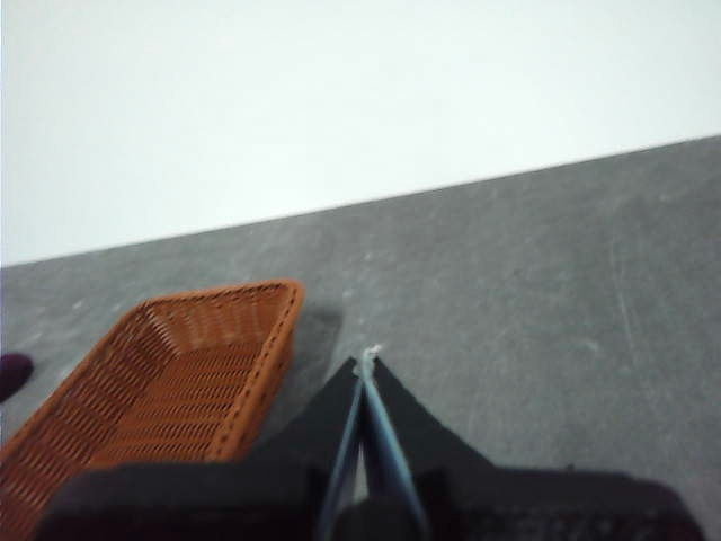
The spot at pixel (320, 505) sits 7.0 centimetres from the camera.
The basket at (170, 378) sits 50.1 centimetres from the camera.
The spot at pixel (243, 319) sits 50.8 centimetres from the camera.
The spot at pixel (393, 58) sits 68.5 centimetres from the camera.
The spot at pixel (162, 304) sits 51.9 centimetres from the camera.
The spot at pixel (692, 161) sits 65.2 centimetres from the camera.
